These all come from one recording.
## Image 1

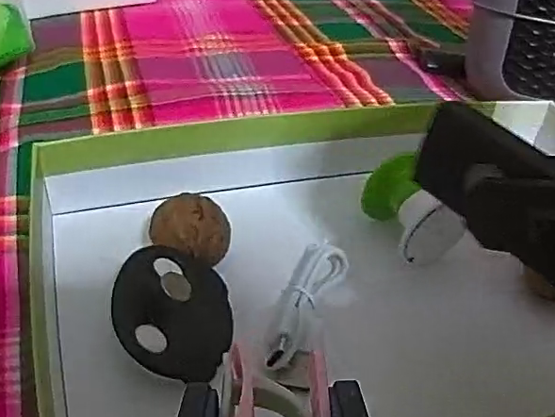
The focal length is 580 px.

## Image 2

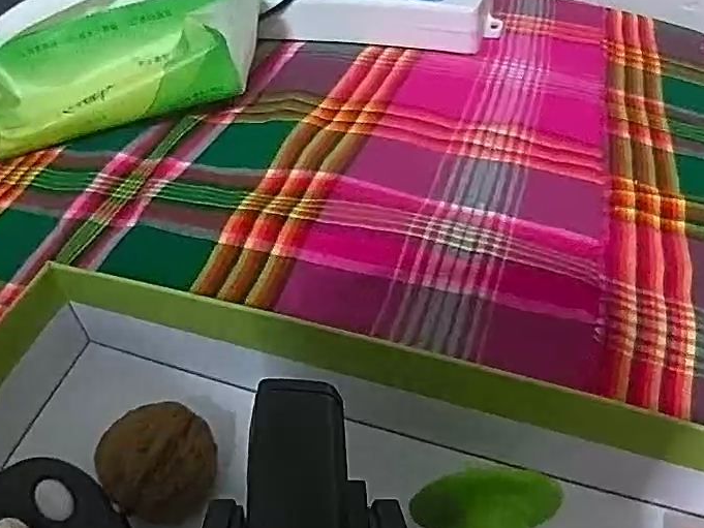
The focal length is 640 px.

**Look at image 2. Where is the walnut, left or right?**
Left.

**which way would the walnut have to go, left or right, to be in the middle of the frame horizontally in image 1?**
Right.

